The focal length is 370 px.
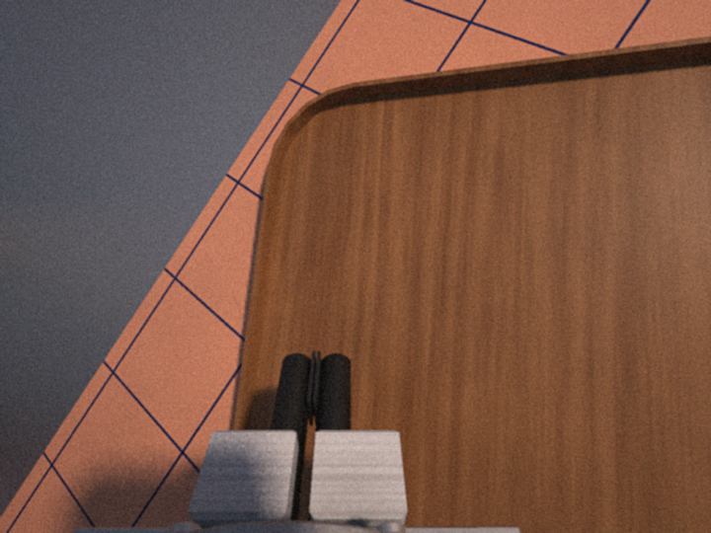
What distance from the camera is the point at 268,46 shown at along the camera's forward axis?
3.245 feet

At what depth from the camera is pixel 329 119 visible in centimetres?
16.5

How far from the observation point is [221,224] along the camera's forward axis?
0.176 m

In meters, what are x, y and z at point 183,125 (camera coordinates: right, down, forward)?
(-0.475, -0.388, 1.032)

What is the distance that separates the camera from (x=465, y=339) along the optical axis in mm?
132

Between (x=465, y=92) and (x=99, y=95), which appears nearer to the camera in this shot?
(x=465, y=92)

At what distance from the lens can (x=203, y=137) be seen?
100.1 centimetres

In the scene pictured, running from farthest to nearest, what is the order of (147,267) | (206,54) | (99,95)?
1. (99,95)
2. (206,54)
3. (147,267)

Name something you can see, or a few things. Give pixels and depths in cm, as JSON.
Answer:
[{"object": "tray", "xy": [506, 284], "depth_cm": 13.1}]

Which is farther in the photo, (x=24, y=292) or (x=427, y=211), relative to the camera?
(x=24, y=292)

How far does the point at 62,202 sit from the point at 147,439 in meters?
1.270

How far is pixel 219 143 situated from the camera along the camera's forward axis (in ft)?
3.219

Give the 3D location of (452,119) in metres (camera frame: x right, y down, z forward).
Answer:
(0.038, -0.058, 0.147)

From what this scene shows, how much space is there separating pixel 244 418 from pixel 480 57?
0.567ft

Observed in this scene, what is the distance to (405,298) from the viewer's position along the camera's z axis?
14.1cm

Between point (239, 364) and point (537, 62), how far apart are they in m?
0.165

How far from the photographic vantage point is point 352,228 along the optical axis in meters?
0.152

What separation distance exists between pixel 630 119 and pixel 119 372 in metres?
0.236
